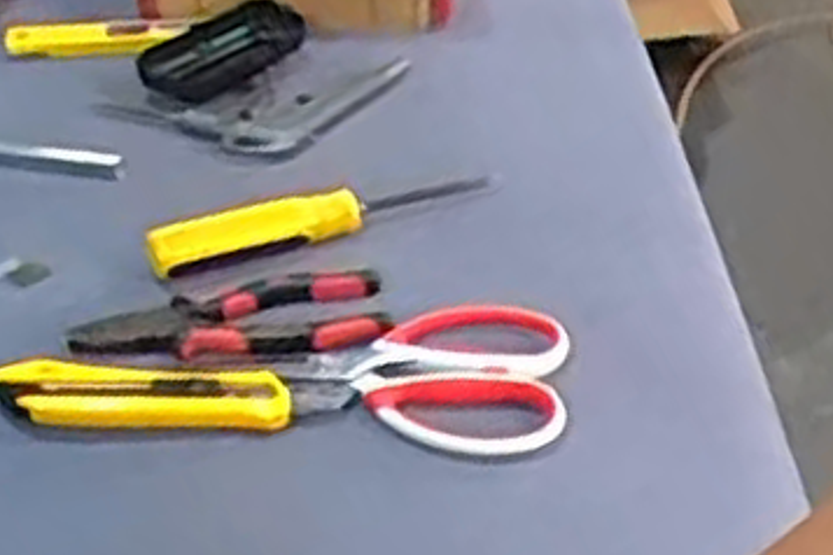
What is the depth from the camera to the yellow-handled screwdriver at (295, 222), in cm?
82.8
